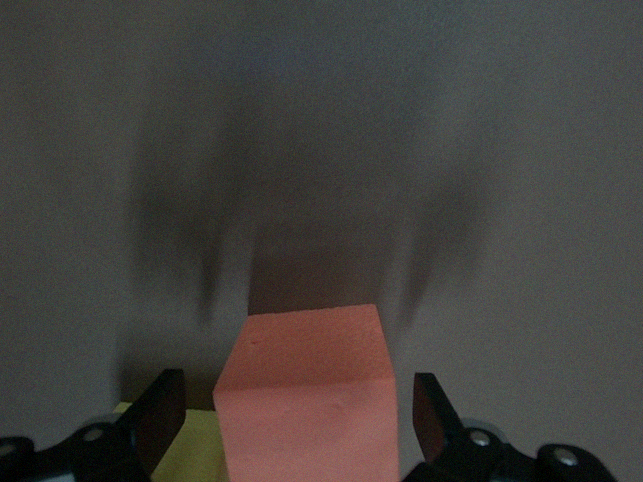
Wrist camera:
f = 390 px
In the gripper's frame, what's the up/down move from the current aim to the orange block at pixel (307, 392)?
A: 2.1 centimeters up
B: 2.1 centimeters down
A
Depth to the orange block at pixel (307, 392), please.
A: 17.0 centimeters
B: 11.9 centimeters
B
